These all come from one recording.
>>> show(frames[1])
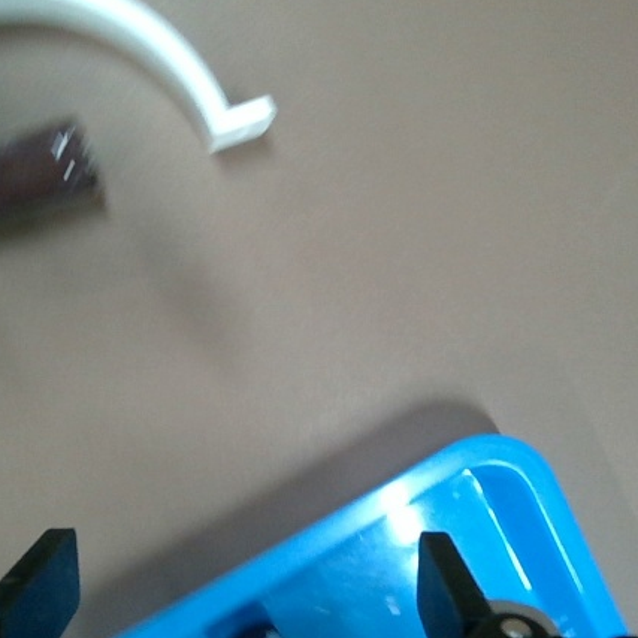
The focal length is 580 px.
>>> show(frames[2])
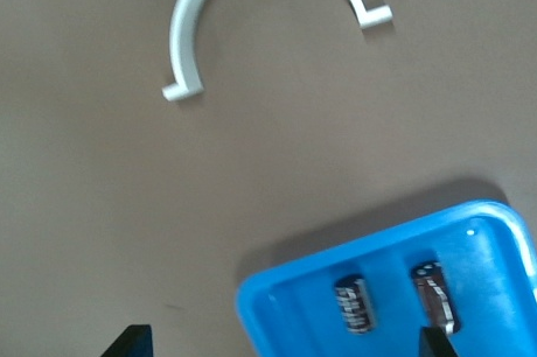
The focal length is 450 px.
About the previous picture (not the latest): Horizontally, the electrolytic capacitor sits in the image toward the left.
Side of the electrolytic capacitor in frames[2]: right.
